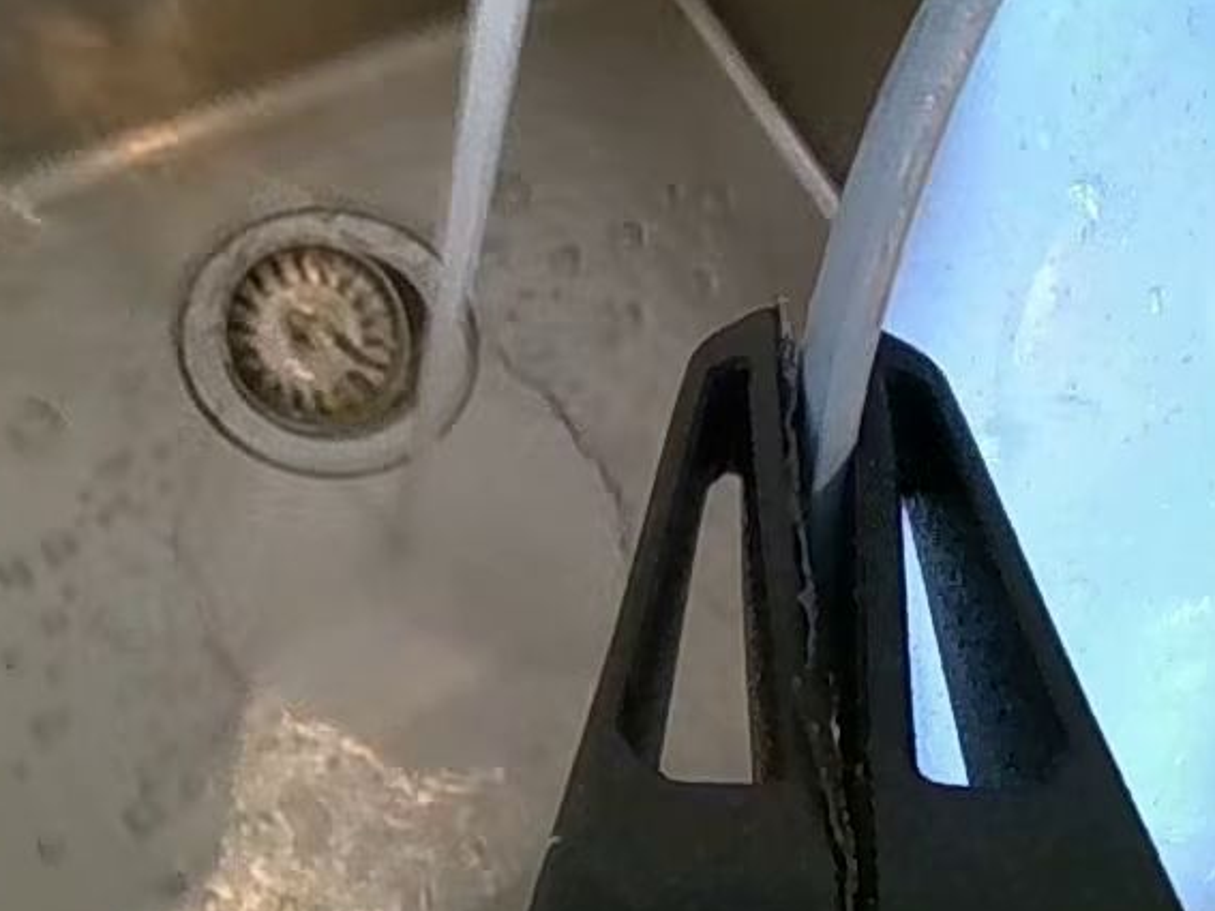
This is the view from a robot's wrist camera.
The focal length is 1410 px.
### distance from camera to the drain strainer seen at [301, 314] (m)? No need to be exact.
It's roughly 0.58 metres from the lens.

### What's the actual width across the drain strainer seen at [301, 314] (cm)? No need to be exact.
Probably around 10 centimetres.

